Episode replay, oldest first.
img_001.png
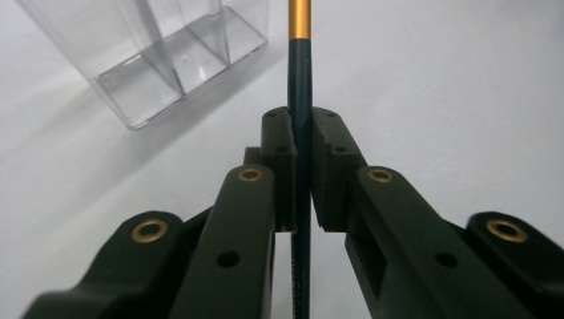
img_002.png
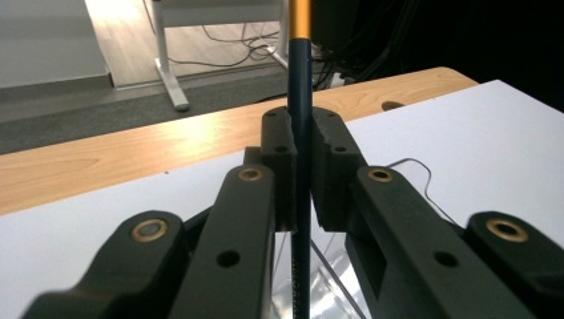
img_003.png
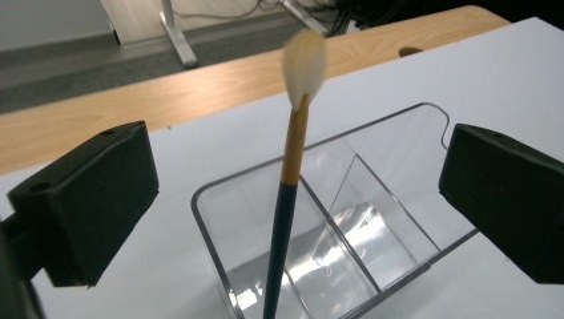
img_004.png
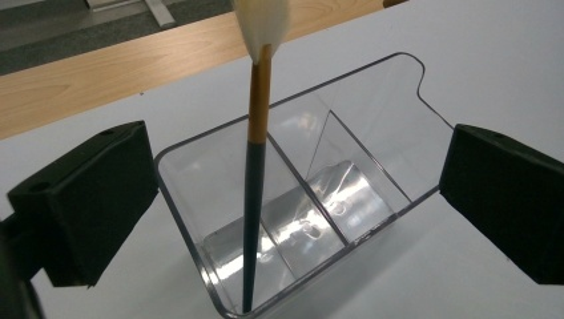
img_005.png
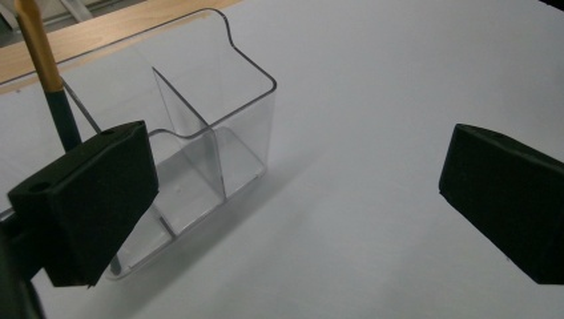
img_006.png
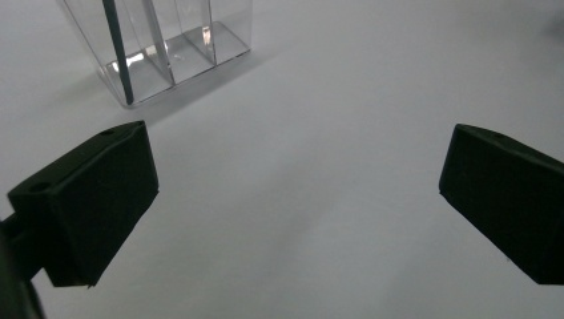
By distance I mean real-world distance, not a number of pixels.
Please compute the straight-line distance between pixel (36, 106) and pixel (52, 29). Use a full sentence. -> Pixel (36, 106) and pixel (52, 29) are 96 millimetres apart.
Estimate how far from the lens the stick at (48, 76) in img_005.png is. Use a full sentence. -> The stick at (48, 76) in img_005.png sits 120 millimetres from the camera.
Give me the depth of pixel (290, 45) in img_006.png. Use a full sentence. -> Seen from the camera, pixel (290, 45) in img_006.png lies at a depth of 287 millimetres.
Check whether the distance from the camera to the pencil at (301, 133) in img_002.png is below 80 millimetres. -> No.
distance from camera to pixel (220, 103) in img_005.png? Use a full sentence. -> Along the camera's viewing axis, pixel (220, 103) in img_005.png is 213 millimetres out.
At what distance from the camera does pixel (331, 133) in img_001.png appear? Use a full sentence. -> Measured from the camera, pixel (331, 133) in img_001.png is 94 millimetres away.
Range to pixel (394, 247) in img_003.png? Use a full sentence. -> Pixel (394, 247) in img_003.png lies at roughly 200 millimetres from the camera.
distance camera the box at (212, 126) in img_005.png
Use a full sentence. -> The camera sees the box at (212, 126) in img_005.png at a depth of 133 millimetres.
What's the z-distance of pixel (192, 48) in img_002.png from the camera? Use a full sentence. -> The estimated depth of pixel (192, 48) in img_002.png from the camera is 1916 millimetres.
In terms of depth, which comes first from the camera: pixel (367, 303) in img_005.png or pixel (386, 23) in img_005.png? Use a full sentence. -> For pixel (367, 303) in img_005.png versus pixel (386, 23) in img_005.png, closer to the camera is pixel (367, 303) in img_005.png.
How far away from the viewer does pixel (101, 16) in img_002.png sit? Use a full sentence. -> Looking through the camera, pixel (101, 16) in img_002.png is about 2140 millimetres away.
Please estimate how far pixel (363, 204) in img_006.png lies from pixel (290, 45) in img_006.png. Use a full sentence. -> A string stretched from pixel (363, 204) in img_006.png to pixel (290, 45) in img_006.png would measure 174 millimetres.
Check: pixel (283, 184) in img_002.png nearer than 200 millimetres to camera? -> Yes.
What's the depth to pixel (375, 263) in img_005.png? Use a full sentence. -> Relative to the camera, pixel (375, 263) in img_005.png sits at a depth of 192 millimetres.
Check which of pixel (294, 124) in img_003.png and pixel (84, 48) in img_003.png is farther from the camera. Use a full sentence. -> Of pixel (294, 124) in img_003.png and pixel (84, 48) in img_003.png, the one farther from the camera is pixel (84, 48) in img_003.png.
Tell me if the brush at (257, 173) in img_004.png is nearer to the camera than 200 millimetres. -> Yes.
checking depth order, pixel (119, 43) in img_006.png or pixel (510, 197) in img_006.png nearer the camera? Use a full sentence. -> In the depth comparison of pixel (119, 43) in img_006.png and pixel (510, 197) in img_006.png, the closer one is pixel (510, 197) in img_006.png.
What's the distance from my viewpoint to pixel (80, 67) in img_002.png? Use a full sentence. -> Pixel (80, 67) in img_002.png appears at a camera distance of 1388 millimetres.
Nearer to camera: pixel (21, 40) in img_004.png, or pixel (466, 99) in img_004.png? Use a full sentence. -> Weighing pixel (21, 40) in img_004.png against pixel (466, 99) in img_004.png for camera distance, the nearer is pixel (466, 99) in img_004.png.
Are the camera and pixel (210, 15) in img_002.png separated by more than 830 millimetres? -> Yes.
